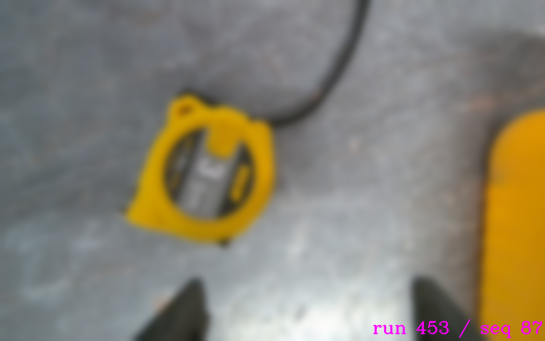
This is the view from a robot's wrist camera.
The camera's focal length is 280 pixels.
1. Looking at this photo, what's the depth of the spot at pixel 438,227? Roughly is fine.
182mm
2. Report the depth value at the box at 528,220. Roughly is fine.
144mm
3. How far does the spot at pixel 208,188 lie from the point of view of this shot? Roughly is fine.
133mm
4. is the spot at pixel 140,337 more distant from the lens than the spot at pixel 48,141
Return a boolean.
false
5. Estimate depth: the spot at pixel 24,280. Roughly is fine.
158mm
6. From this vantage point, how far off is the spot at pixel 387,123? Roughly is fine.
174mm
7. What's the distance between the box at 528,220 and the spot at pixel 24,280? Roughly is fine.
267mm
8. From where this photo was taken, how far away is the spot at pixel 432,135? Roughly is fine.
178mm
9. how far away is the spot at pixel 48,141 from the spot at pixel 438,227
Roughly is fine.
234mm
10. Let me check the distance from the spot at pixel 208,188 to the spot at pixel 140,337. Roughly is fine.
64mm
